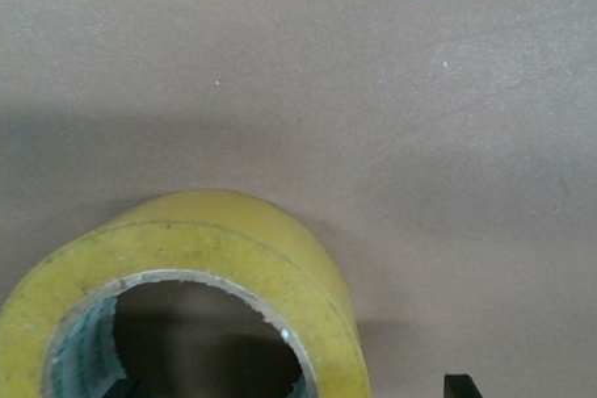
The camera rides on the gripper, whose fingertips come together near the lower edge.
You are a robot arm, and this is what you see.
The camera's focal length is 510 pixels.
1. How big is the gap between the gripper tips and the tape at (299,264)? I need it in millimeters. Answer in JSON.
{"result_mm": 53}
